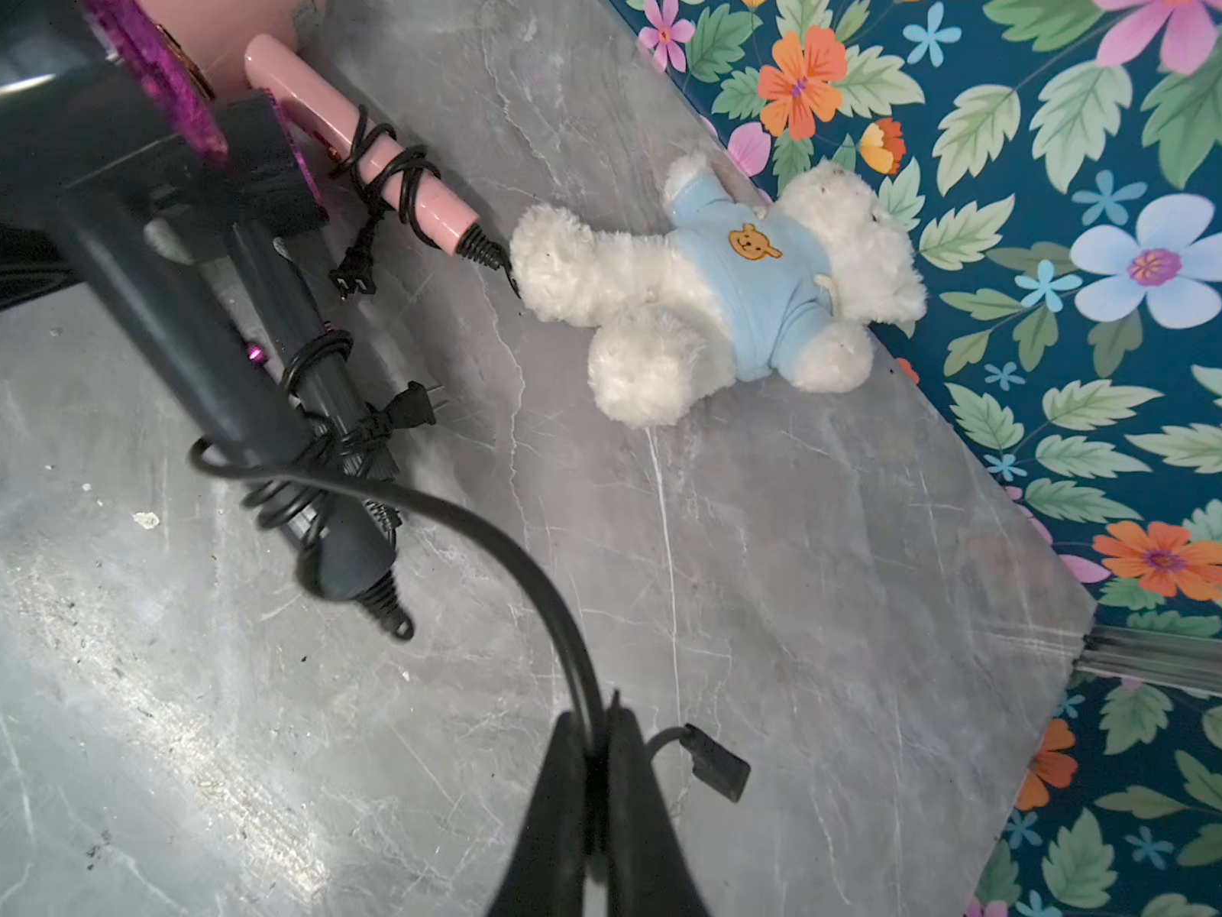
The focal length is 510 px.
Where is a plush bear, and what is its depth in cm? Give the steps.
Position in the image: (742, 297)
Endpoints: (538, 315), (910, 246)
Apparent span = sqrt((910 - 538)**2 + (315 - 246)**2) = 378 px
Physical span ~ 28.0 cm
Depth = focal length * physical span / apparent span = 510 * 28.0 / 378 = 37.8 cm
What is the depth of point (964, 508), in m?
0.494
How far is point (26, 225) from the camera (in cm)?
16.3
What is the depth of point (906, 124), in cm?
38.4
